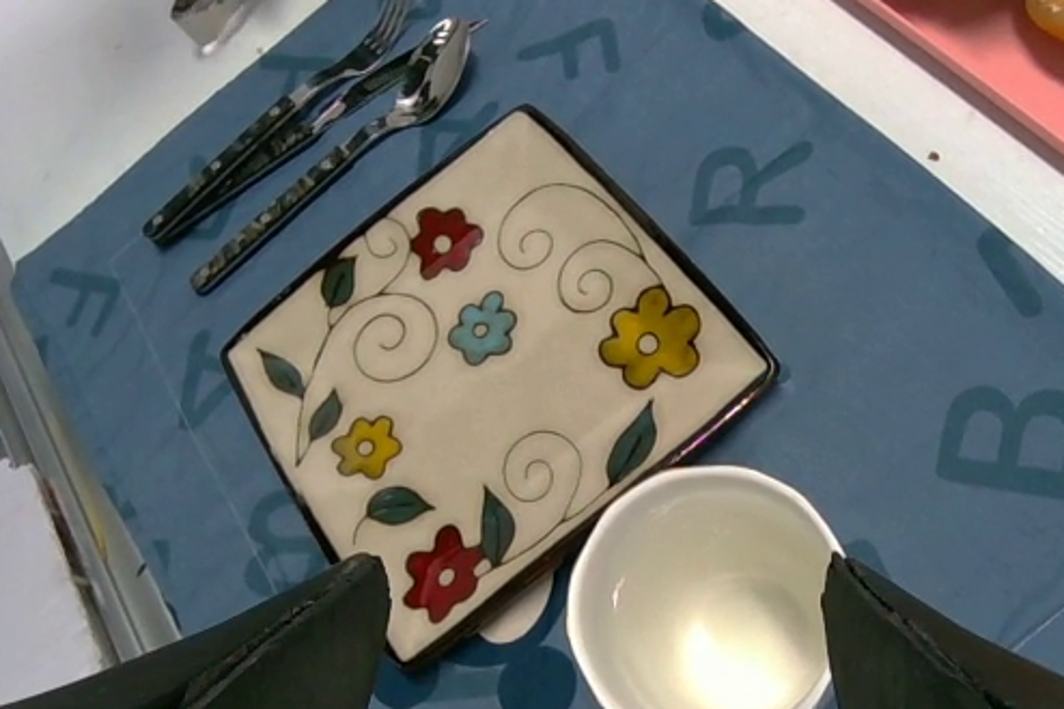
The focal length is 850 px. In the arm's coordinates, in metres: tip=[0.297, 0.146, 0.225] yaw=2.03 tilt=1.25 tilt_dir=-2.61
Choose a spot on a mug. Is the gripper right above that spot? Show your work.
Mug: at (694, 593)
Going straight down, the gripper lands at: (709, 671)
Offset right in the image ≈ -0.004 m
Offset up in the image ≈ 0.024 m
Image right, in the arm's axes = (cos(yaw), sin(yaw)) = (cos(2.03), sin(2.03)) = (-0.443, 0.896)
Image up, in the arm's axes = (-sin(yaw), cos(yaw)) = (-0.896, -0.443)
Move = offset right × image right + offset up × image up = -0.004 × (-0.443, 0.896) + 0.024 × (-0.896, -0.443) = (-0.020, -0.014) m
New position = tip + move = (0.297, 0.146) + (-0.020, -0.014) = (0.277, 0.132) m
Distance to move = √((-0.020)² + (-0.014)²) = 0.024 m
Lined up (within 0.02 m)? 0.024 ≥ 0.02, so no
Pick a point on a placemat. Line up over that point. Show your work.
Placemat: at (981, 438)
Going straight down, the gripper lands at: (709, 671)
Offset right in the image ≈ 0.105 m
Offset up in the image ≈ 0.101 m
Image right, in the arm's axes = (cos(yaw), sin(yaw)) = (cos(2.03), sin(2.03)) = (-0.443, 0.896)
Image up, in the arm's axes = (-sin(yaw), cos(yaw)) = (-0.896, -0.443)
Move = offset right × image right + offset up × image up = 0.105 × (-0.443, 0.896) + 0.101 × (-0.896, -0.443) = (-0.137, 0.049) m
New position = tip + move = (0.297, 0.146) + (-0.137, 0.049) = (0.160, 0.195) m
Distance to move = √((-0.137)² + 0.049²) = 0.145 m
Already lined up (within 0.02 m)? 0.145 ≥ 0.02, so no
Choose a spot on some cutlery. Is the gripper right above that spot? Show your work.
Cutlery: at (436, 70)
Going straight down, the gripper lands at: (709, 671)
Offset right in the image ≈ -0.150 m
Offset up in the image ≈ 0.335 m
Image right, in the arm's axes = (cos(yaw), sin(yaw)) = (cos(2.03), sin(2.03)) = (-0.443, 0.896)
Image up, in the arm's axes = (-sin(yaw), cos(yaw)) = (-0.896, -0.443)
Move = offset right × image right + offset up × image up = -0.150 × (-0.443, 0.896) + 0.335 × (-0.896, -0.443) = (-0.234, -0.283) m
New position = tip + move = (0.297, 0.146) + (-0.234, -0.283) = (0.063, -0.137) m
Distance to move = √((-0.234)² + (-0.283)²) = 0.367 m
Lined up (within 0.02 m)? 0.367 ≥ 0.02, so no
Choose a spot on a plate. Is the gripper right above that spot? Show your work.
Plate: at (502, 352)
Going straight down, the gripper lands at: (709, 671)
Offset right in the image ≈ -0.106 m
Offset up in the image ≈ 0.163 m
Image right, in the arm's axes = (cos(yaw), sin(yaw)) = (cos(2.03), sin(2.03)) = (-0.443, 0.896)
Image up, in the arm's axes = (-sin(yaw), cos(yaw)) = (-0.896, -0.443)
Move = offset right × image right + offset up × image up = -0.106 × (-0.443, 0.896) + 0.163 × (-0.896, -0.443) = (-0.099, -0.167) m
New position = tip + move = (0.297, 0.146) + (-0.099, -0.167) = (0.198, -0.021) m
Distance to move = √((-0.099)² + (-0.167)²) = 0.194 m
Lined up (within 0.02 m)? 0.194 ≥ 0.02, so no
